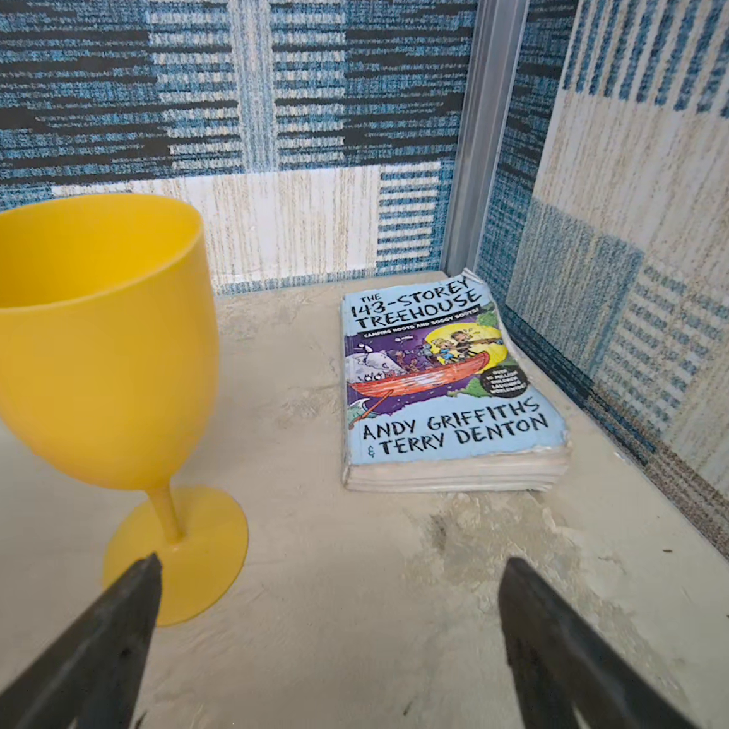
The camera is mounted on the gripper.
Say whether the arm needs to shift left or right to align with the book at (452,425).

Right for the book.

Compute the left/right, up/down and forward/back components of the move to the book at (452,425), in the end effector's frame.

You'd move 7.4 cm right, 7.1 cm down and 15.5 cm forward.

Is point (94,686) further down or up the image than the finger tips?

Point (94,686) is further down in the image.

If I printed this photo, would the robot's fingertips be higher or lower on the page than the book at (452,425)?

The robot's fingertips are lower in the photo.

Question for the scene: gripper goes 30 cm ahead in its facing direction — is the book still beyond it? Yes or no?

no

